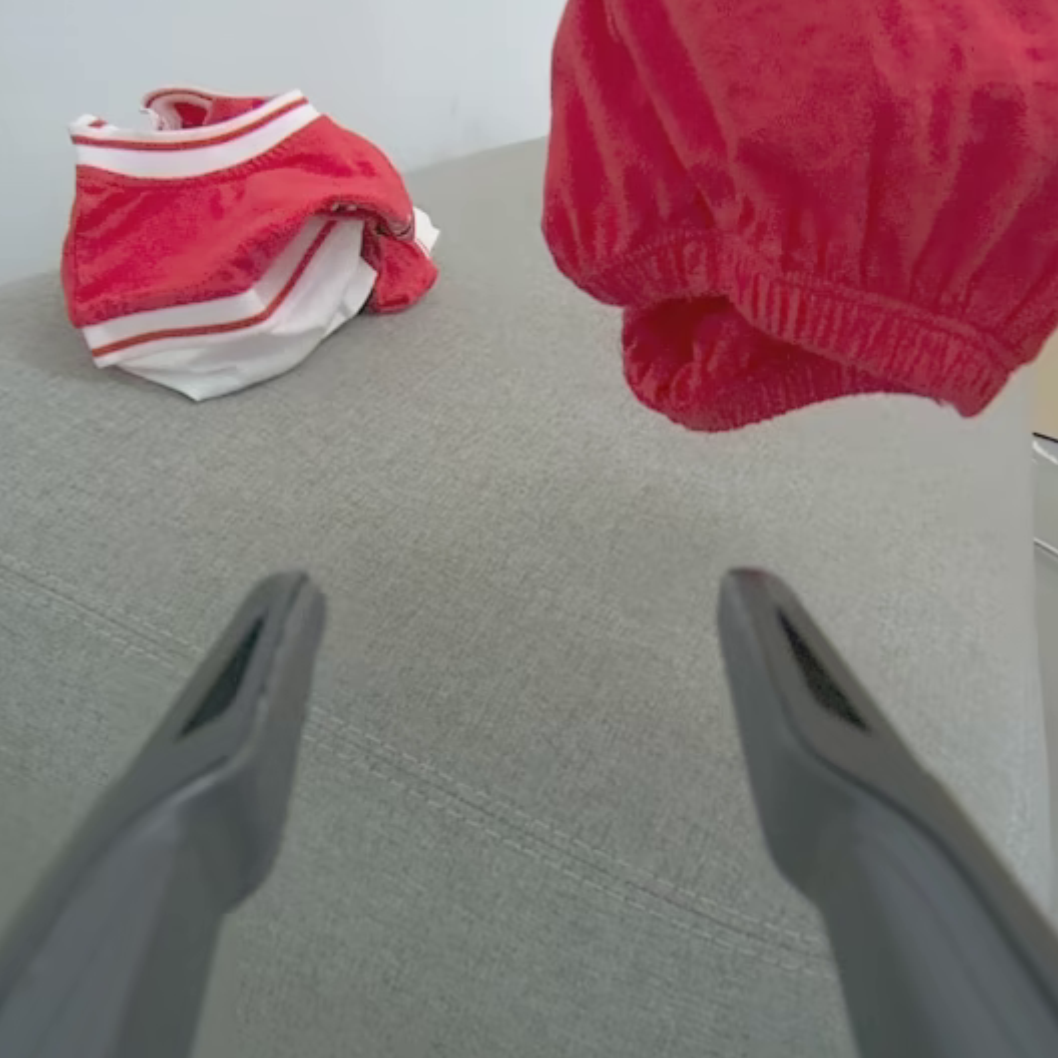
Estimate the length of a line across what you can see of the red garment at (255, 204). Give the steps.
True size: about 13.8 cm
Edge pixels: (69, 232), (402, 182)
Size in pixels = sqrt((402 - 69)^2 + (232 - 182)^2) = 337 px
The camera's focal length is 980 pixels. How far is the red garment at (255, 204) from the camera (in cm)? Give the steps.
Depth = focal length * true size / size in pixels = 980 * 13.8 / 337 = 40.1 cm
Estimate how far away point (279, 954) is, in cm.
30.9
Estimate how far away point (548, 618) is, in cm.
33.5
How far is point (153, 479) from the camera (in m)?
0.365
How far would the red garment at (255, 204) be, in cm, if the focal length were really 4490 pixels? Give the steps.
Depth = focal length * true size / size in pixels = 4490 * 13.8 / 337 = 183.9 cm
